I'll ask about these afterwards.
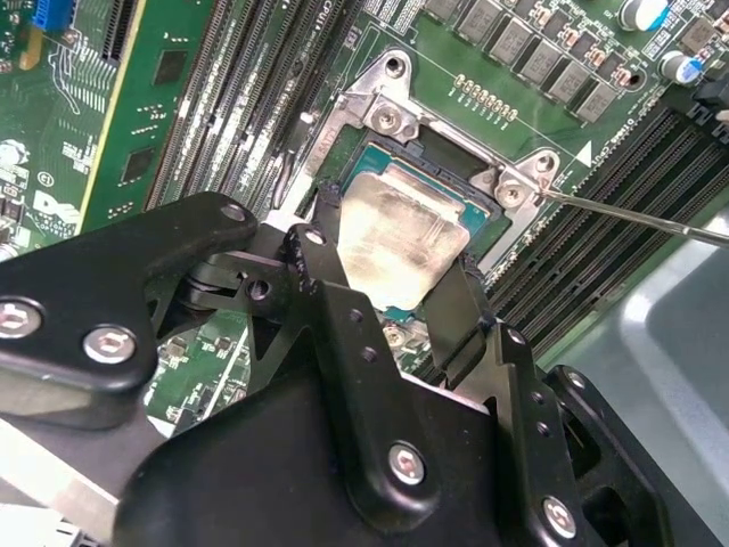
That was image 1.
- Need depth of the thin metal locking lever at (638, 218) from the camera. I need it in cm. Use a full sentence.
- The depth at the thin metal locking lever at (638, 218) is 10.8 cm.
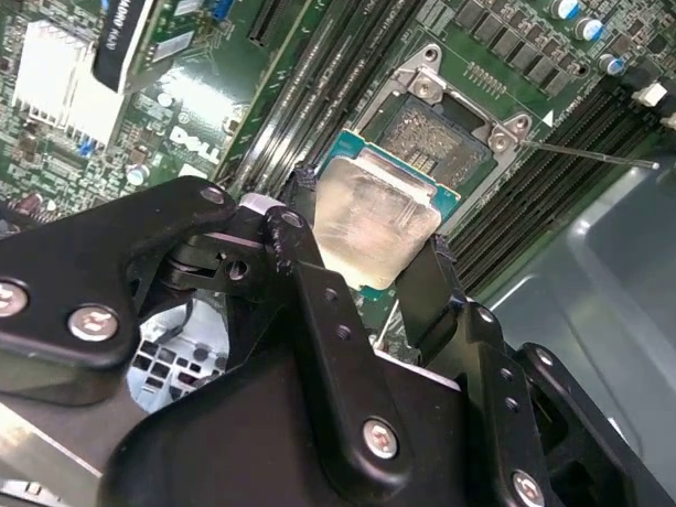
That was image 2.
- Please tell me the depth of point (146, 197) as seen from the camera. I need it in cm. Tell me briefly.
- The camera's distance to point (146, 197) comes out to 9.0 cm.
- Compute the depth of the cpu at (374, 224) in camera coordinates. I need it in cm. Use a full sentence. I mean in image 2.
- As far as I can tell, the cpu at (374, 224) is 14.5 cm from the camera.
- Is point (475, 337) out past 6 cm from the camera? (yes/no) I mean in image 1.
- yes
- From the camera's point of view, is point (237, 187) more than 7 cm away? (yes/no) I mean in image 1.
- yes
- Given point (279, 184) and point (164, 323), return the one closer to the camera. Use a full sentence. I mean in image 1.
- Between point (279, 184) and point (164, 323), the lens is nearest to point (164, 323).
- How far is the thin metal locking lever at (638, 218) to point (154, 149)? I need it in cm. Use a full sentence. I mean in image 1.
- Point (154, 149) lies at a distance from the thin metal locking lever at (638, 218) of about 13.1 cm.
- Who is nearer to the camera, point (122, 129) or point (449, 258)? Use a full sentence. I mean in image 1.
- Of the two, point (122, 129) and point (449, 258), the one nearest the camera is point (122, 129).
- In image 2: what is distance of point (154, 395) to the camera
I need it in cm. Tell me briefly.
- Looking through the camera, point (154, 395) is about 28.0 cm away.
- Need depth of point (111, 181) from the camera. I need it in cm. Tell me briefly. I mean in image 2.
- The depth of point (111, 181) is 23.1 cm.
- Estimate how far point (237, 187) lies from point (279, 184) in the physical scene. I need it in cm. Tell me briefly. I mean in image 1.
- The 3D distance between point (279, 184) and point (237, 187) comes to 1.4 cm.
